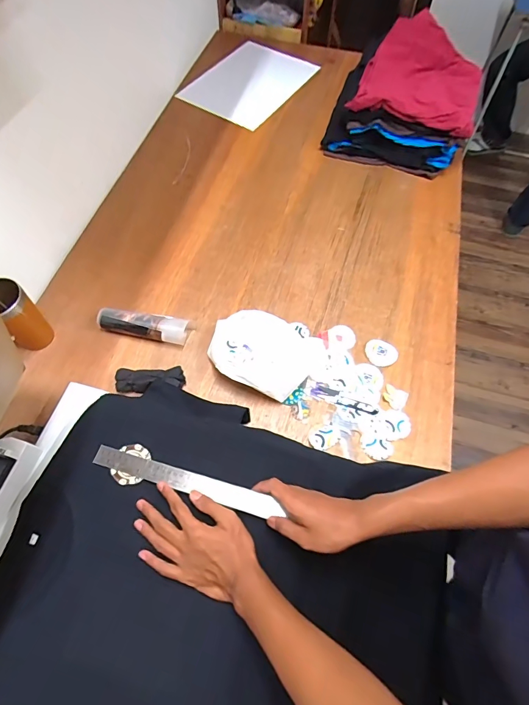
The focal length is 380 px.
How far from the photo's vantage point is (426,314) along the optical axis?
0.836 metres

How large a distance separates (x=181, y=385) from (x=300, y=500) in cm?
33.9

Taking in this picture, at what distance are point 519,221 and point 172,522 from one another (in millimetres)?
2397

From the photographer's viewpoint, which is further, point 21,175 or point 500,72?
point 500,72

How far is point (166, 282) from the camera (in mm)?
856

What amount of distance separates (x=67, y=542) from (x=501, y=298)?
2.046m

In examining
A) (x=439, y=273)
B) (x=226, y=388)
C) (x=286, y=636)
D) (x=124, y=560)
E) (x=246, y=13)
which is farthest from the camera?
(x=246, y=13)

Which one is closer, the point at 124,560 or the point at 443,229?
the point at 124,560

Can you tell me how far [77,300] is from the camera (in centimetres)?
81.5

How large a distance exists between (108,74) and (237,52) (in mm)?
615

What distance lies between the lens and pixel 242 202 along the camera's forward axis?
3.170 ft

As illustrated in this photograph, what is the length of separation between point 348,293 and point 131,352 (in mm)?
488

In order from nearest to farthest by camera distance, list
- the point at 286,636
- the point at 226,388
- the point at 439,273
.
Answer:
1. the point at 286,636
2. the point at 226,388
3. the point at 439,273

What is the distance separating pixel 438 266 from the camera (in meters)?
0.912

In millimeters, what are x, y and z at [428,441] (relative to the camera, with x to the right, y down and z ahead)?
(308, 168, 707)

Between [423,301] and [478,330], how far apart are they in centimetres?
111.4

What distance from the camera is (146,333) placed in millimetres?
763

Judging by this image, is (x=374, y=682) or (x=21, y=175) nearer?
(x=374, y=682)

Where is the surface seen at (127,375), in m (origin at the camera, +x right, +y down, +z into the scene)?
(-0.263, 0.044, 0.721)

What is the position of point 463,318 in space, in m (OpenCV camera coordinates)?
(0.942, -0.163, 1.782)

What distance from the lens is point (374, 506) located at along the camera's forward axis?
45.6 cm

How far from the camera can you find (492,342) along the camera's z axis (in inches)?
68.53

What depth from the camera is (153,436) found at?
0.588 meters
